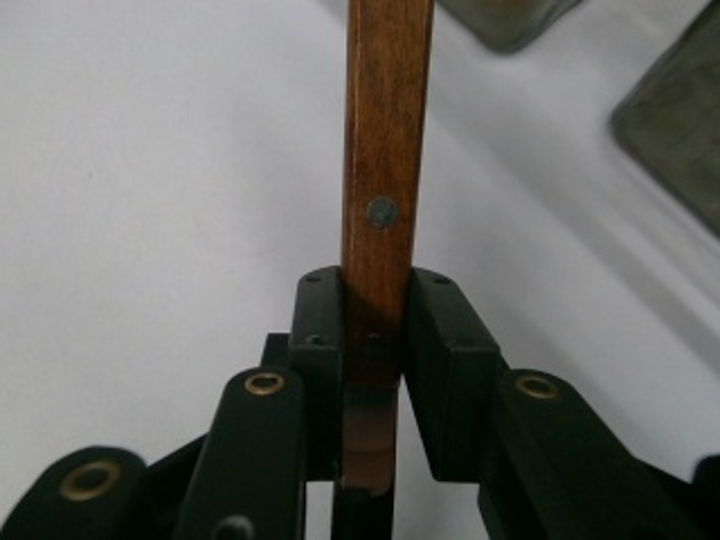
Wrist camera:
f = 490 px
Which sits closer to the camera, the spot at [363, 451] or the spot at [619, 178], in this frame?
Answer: The spot at [363, 451].
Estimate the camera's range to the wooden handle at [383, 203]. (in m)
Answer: 0.085 m.
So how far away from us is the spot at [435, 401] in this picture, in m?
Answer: 0.077 m.
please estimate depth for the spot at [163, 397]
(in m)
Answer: 0.147 m.
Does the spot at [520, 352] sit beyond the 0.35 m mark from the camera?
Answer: No.
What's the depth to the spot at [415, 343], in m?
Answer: 0.087 m.
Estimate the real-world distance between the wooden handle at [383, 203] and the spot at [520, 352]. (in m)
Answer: 0.083 m.
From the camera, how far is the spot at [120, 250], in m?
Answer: 0.159 m.
